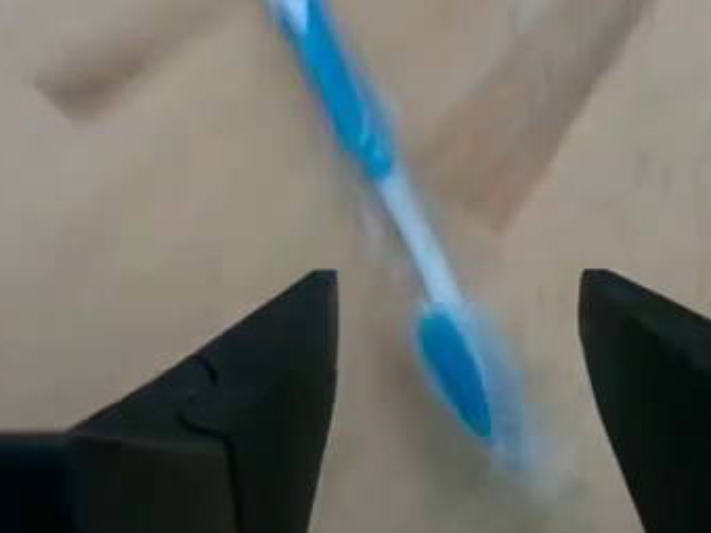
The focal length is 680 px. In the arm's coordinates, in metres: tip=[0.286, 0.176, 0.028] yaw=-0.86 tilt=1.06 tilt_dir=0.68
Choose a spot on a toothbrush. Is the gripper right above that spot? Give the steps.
Toothbrush: pixel (477, 382)
Going straight down, the gripper lands at: (438, 371)
Offset right in the picture ≈ 0.007 m
Offset up in the picture ≈ -0.001 m
Picture right, in the arm's axes = (cos(yaw), sin(yaw)) = (cos(-0.86), sin(-0.86)) = (0.652, -0.758)
Picture up, in the arm's axes = (-sin(yaw), cos(yaw)) = (0.758, 0.652)
Move = offset right × picture right + offset up × picture up = 0.007 × (0.652, -0.758) + (-0.001) × (0.758, 0.652) = (0.004, -0.006) m
Goal = tip + move = (0.286, 0.176) + (0.004, -0.006) = (0.290, 0.170) m
Distance to move = √(0.004² + (-0.006)²) = 0.007 m
Lined up (within 0.02 m)? 0.007 < 0.02, so yes
